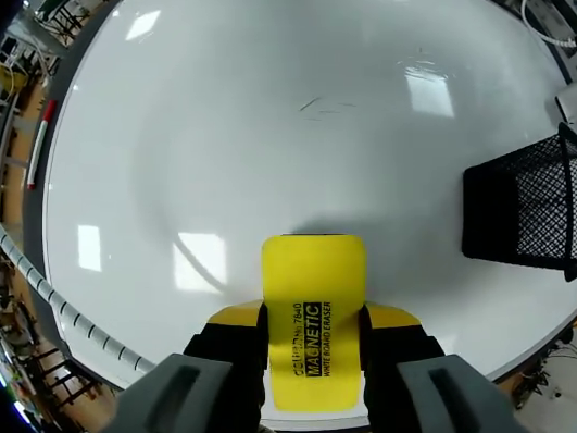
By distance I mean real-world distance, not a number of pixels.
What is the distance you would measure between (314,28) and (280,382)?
0.843 ft

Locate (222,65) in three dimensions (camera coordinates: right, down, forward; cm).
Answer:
(-5.9, -12.4, 15.6)

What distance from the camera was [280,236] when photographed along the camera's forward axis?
9.9 centimetres

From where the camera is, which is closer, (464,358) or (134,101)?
(464,358)

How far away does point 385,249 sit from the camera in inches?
5.62

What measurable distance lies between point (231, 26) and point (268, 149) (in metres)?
0.141

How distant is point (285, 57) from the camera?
0.153m

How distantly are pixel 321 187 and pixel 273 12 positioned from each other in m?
0.182

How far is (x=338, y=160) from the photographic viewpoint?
0.147 meters

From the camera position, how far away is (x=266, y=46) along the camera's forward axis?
0.155 m

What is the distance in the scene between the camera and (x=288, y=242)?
9.9 cm

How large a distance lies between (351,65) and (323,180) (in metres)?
0.099

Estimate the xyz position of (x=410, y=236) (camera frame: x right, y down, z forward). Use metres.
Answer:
(0.083, 0.015, 0.142)

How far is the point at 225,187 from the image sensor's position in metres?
0.152

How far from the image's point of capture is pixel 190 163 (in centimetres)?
15.4

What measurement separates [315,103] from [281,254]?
0.112 metres

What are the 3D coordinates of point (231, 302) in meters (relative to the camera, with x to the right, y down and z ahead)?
(-0.040, 0.060, 0.148)

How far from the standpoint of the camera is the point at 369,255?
14.3 cm

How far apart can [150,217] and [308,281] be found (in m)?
0.132
